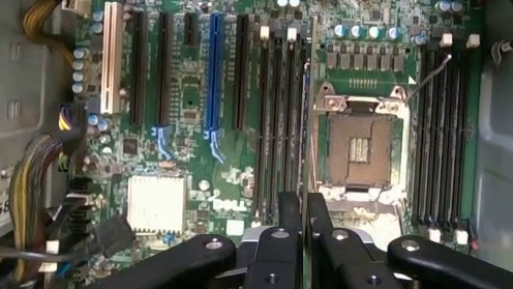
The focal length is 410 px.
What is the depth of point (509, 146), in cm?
27.6
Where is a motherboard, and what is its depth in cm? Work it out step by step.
Pixel: (234, 85)
Endpoints: (86, 119), (476, 93)
Size in the image = √((476 - 86)² + (119 - 93)²) = 391 px
Real size ≈ 30.6 cm
Distance from the camera = focal length · real size / size in the image = 410 · 30.6 / 391 = 32.1 cm
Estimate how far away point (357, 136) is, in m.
0.32
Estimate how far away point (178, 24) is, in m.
0.32
